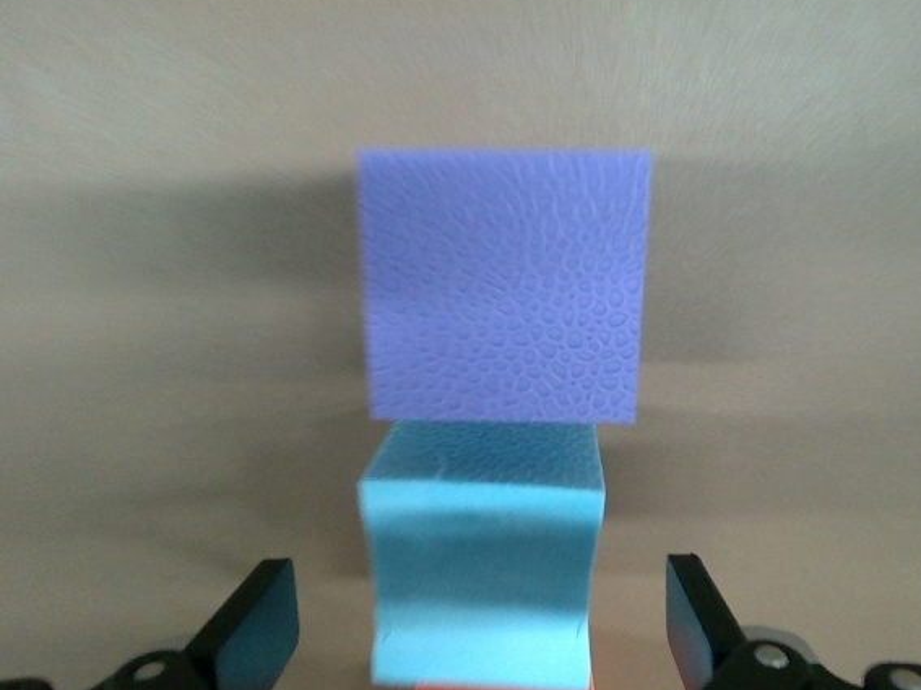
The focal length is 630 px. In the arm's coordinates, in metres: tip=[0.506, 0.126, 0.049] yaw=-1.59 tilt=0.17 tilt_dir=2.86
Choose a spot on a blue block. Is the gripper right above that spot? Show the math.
Blue block: pixel (481, 513)
Going straight down, the gripper lands at: (482, 570)
Error right in the image ≈ 0.002 m
Error up in the image ≈ 0.027 m
Image right, in the arm's axes = (cos(yaw), sin(yaw)) = (cos(-1.59), sin(-1.59)) = (-0.019, -1.000)
Image up, in the arm's axes = (-sin(yaw), cos(yaw)) = (1.000, -0.019)
Move = error right × image right + error up × image up = 0.002 × (-0.019, -1.000) + 0.027 × (1.000, -0.019) = (0.027, -0.003) m
New position = tip + move = (0.506, 0.126) + (0.027, -0.003) = (0.533, 0.123) m
Length of the move = √(0.027² + (-0.003)²) = 0.027 m
Lined up (within 0.02 m)? 0.027 ≥ 0.02, so no
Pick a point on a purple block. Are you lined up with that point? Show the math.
Purple block: pixel (504, 257)
Going straight down, the gripper lands at: (482, 570)
Error right in the image ≈ 0.008 m
Error up in the image ≈ 0.082 m
Image right, in the arm's axes = (cos(yaw), sin(yaw)) = (cos(-1.59), sin(-1.59)) = (-0.019, -1.000)
Image up, in the arm's axes = (-sin(yaw), cos(yaw)) = (1.000, -0.019)
Move = error right × image right + error up × image up = 0.008 × (-0.019, -1.000) + 0.082 × (1.000, -0.019) = (0.082, -0.010) m
New position = tip + move = (0.506, 0.126) + (0.082, -0.010) = (0.588, 0.116) m
Length of the move = √(0.082² + (-0.010)²) = 0.083 m
Lined up (within 0.02 m)? 0.083 ≥ 0.02, so no
